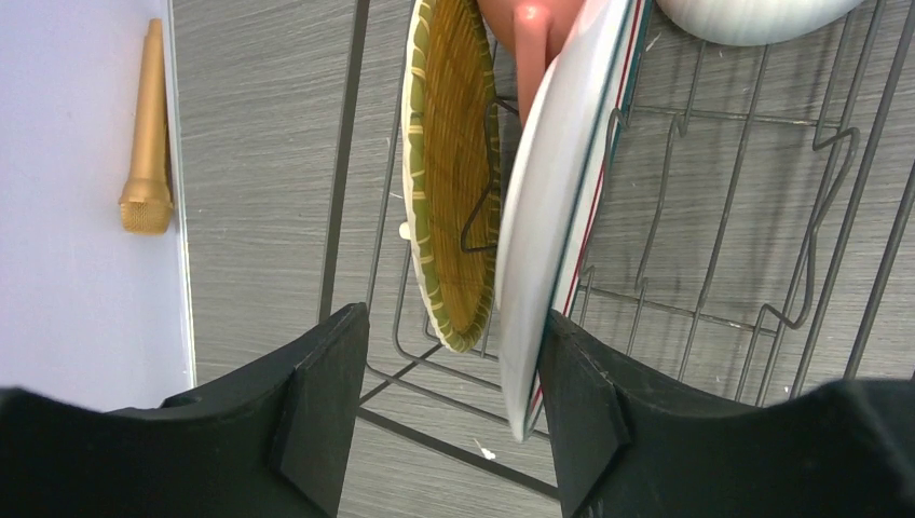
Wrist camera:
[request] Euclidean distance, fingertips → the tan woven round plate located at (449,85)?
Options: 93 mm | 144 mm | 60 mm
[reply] 93 mm
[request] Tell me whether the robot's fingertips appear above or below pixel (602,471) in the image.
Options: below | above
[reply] above
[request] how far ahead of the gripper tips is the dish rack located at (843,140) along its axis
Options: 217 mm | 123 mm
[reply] 123 mm
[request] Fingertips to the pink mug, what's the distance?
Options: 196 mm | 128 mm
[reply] 128 mm
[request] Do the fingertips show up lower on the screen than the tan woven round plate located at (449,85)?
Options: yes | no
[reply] yes
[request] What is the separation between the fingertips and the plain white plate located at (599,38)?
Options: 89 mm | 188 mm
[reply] 89 mm
